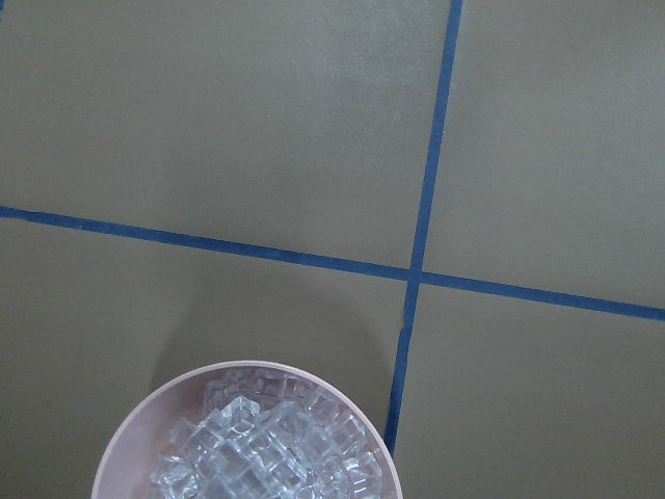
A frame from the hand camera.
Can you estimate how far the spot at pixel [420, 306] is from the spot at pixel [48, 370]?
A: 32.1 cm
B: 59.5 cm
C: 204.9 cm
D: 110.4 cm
A
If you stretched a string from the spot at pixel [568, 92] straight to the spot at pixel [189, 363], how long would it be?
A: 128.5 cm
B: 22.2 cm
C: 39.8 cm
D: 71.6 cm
C
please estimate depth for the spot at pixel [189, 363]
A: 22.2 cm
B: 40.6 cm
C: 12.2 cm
B
